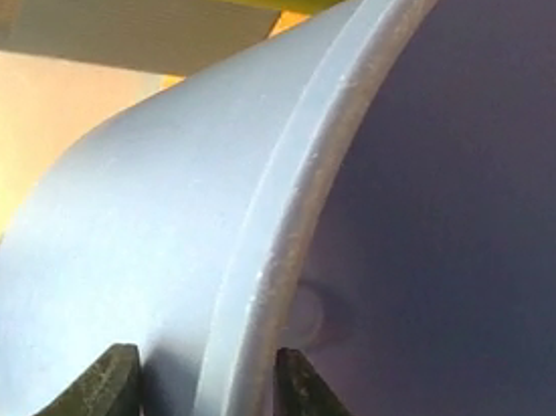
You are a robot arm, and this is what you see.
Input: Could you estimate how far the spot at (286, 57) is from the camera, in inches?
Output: Approx. 6 in
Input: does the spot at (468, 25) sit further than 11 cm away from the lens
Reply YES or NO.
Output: YES
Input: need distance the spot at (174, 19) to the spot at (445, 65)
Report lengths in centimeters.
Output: Approx. 45 cm
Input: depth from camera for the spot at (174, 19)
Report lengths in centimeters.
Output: Approx. 62 cm
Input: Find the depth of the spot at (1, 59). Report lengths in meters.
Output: Approx. 0.83 m
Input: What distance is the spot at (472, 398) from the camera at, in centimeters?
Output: Approx. 23 cm
